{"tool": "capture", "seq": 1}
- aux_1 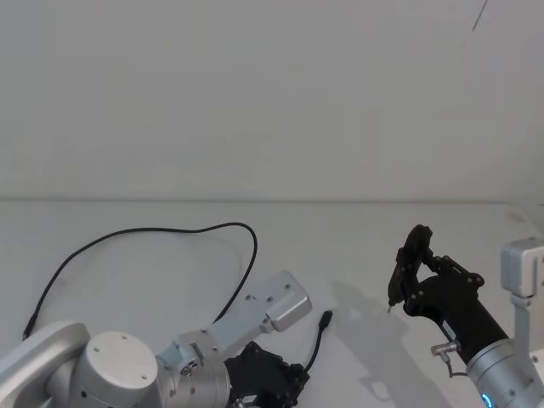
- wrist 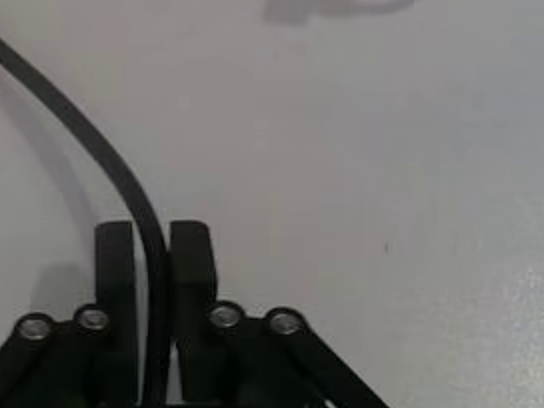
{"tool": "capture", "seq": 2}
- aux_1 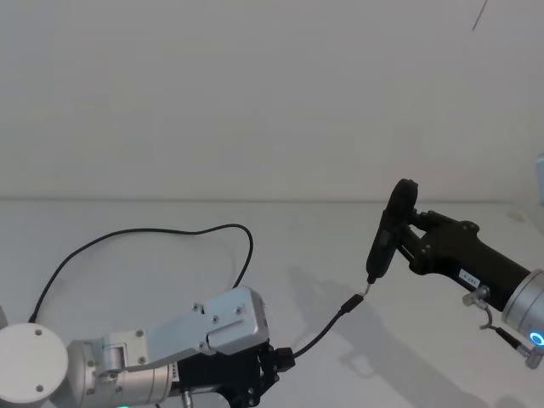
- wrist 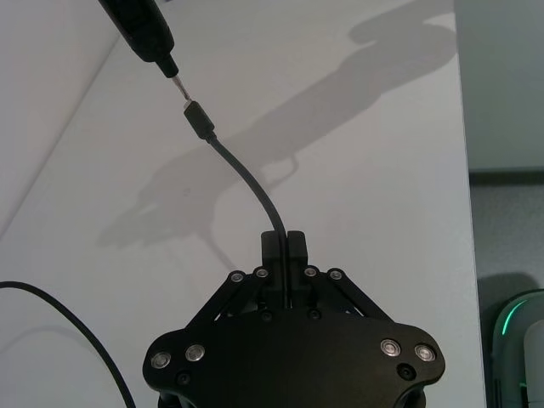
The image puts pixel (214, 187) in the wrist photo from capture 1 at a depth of 21.3 cm.
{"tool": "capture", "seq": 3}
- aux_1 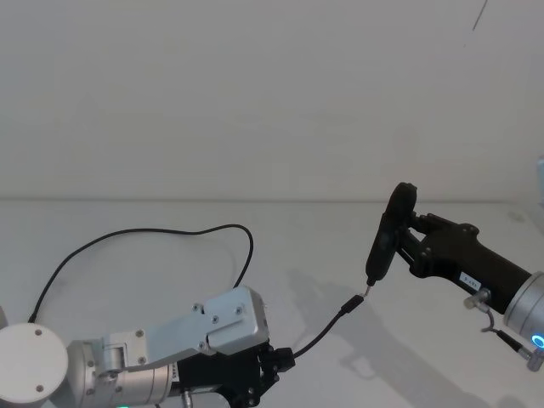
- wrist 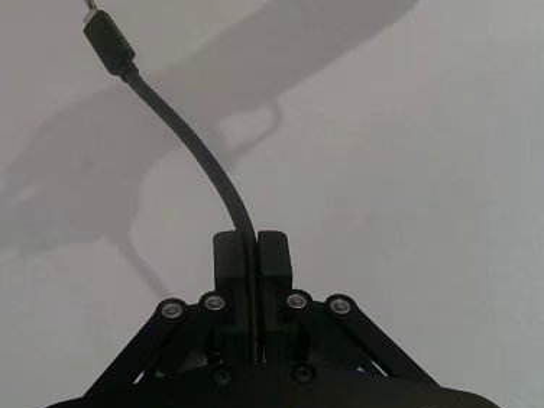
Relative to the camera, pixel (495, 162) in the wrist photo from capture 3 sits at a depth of 28.3 cm.
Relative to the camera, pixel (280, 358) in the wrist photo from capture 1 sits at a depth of 15.2 cm.
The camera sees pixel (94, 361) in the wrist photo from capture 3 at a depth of 27.5 cm.
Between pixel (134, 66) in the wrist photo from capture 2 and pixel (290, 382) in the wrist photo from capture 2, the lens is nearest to pixel (290, 382) in the wrist photo from capture 2.
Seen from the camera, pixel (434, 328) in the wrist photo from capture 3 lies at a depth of 24.7 cm.
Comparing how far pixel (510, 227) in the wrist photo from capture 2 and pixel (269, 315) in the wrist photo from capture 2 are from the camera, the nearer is pixel (269, 315) in the wrist photo from capture 2.
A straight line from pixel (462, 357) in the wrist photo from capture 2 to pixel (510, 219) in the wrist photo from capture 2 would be 109.9 cm long.
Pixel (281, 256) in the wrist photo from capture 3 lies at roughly 16.8 cm from the camera.
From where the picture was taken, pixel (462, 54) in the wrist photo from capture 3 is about 32.2 cm away.
